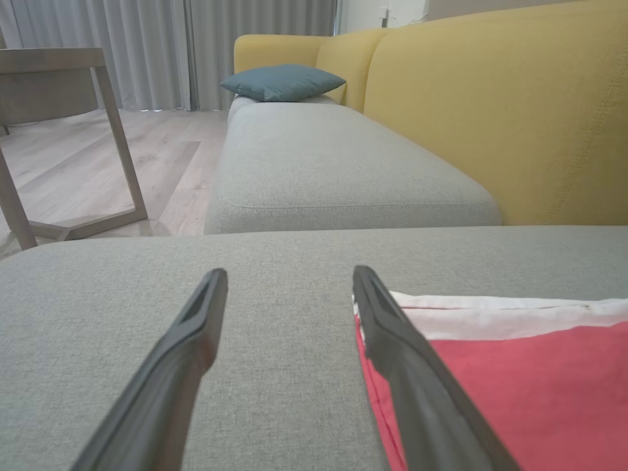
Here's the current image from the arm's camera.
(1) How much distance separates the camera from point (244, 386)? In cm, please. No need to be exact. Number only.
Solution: 19
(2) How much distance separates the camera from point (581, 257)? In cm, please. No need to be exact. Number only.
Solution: 36
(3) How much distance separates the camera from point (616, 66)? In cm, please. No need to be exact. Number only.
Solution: 49
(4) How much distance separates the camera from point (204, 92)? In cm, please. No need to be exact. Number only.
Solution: 330
